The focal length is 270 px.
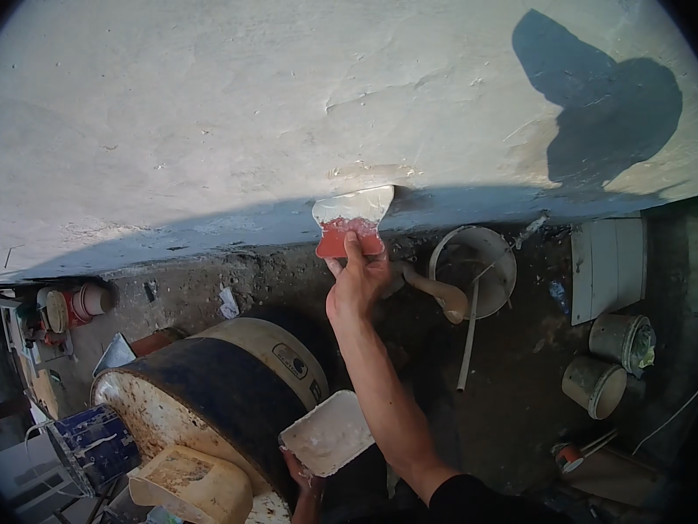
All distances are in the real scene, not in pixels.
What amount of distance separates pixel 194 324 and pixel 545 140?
157.4 centimetres

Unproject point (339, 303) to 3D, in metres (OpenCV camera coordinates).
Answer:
(-0.011, 0.050, 0.318)

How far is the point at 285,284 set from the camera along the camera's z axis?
4.062ft

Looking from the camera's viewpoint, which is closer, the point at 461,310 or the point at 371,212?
the point at 371,212

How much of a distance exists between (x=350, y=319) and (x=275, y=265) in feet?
3.220

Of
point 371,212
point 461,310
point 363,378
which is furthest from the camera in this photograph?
point 461,310

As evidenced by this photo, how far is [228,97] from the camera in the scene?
128mm

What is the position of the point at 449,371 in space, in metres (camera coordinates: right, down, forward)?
(0.460, 0.495, 1.089)

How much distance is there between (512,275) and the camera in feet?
2.606

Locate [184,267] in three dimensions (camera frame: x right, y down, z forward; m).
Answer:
(-0.834, 0.025, 1.176)

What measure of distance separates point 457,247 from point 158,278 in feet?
5.346

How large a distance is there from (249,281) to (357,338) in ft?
3.424

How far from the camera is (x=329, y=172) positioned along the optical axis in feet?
0.996

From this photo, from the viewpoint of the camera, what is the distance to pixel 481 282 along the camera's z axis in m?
0.967

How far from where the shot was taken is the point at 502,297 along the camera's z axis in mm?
842

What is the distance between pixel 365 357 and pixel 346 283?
93mm

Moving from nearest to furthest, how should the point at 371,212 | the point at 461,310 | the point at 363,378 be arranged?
the point at 363,378 → the point at 371,212 → the point at 461,310

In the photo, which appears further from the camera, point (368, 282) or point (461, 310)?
point (461, 310)

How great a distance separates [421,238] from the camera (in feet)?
3.915

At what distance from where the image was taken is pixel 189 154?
189 millimetres

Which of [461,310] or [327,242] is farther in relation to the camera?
[461,310]

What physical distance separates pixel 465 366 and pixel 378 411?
0.403 m

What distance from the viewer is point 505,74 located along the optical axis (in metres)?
0.119
